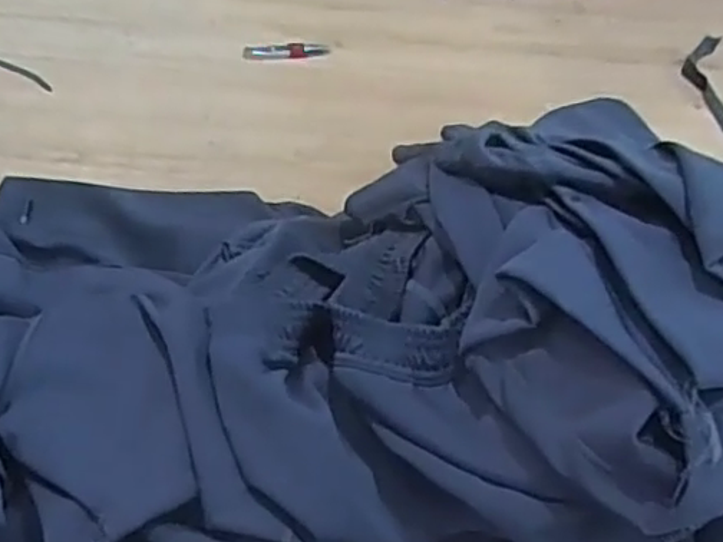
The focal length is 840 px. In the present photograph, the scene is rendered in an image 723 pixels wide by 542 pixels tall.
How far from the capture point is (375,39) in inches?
39.73

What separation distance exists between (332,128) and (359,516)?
19.64 inches

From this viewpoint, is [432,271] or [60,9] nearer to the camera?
[432,271]

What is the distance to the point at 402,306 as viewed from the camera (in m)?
0.551

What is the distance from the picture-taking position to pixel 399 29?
1.023m

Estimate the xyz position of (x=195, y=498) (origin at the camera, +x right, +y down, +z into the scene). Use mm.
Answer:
(-91, 124, 461)

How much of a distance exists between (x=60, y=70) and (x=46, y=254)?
1.109 feet

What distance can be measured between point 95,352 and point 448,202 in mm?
253

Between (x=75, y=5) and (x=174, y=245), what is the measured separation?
19.28 inches

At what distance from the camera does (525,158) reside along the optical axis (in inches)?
22.57

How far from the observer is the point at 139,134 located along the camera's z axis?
852 millimetres

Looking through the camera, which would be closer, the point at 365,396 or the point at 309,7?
the point at 365,396

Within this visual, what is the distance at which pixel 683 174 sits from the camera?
0.547 m

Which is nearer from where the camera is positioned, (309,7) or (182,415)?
(182,415)

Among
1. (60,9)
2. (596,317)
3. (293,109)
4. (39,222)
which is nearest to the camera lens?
(596,317)

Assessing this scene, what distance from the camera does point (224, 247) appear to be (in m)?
0.652

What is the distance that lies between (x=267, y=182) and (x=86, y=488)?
0.407 meters

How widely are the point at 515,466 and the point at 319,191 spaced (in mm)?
398

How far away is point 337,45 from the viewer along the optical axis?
998 mm

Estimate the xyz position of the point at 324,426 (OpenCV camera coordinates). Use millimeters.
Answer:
(-22, 90, 492)

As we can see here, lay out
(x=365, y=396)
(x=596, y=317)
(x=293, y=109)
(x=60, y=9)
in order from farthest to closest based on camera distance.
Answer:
(x=60, y=9) → (x=293, y=109) → (x=365, y=396) → (x=596, y=317)

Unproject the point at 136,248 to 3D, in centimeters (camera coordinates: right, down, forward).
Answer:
(-18.8, -1.9, 69.3)

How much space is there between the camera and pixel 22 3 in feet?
3.291
